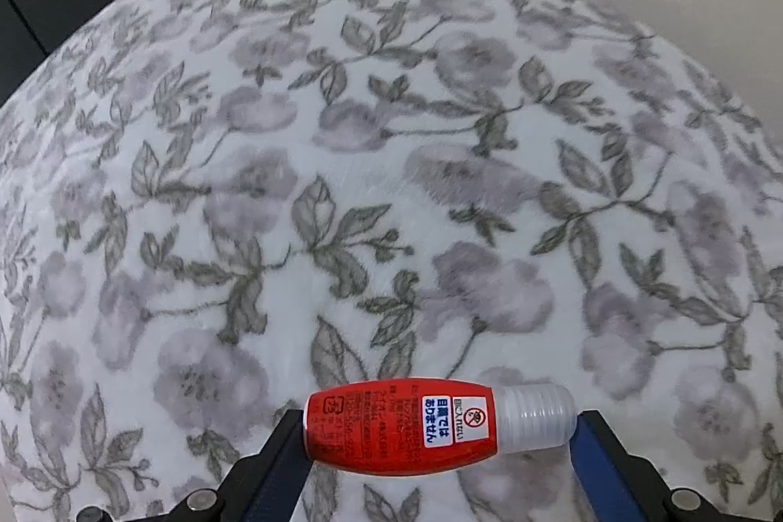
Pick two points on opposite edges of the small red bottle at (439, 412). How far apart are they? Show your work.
Physical size ≈ 2.5 cm
Opposite edges: (438, 379), (442, 471)
Apparent size = √((442 - 438)² + (471 - 379)²) = 92 px
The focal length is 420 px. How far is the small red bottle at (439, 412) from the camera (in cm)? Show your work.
Distance = focal length × physical size / apparent size = 420 × 2.5 / 92 = 11.4 cm
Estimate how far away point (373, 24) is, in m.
0.285
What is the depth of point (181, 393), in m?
0.194
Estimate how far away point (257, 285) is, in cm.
21.4
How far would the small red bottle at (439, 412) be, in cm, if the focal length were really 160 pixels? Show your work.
Distance = focal length × physical size / apparent size = 160 × 2.5 / 92 = 4.3 cm
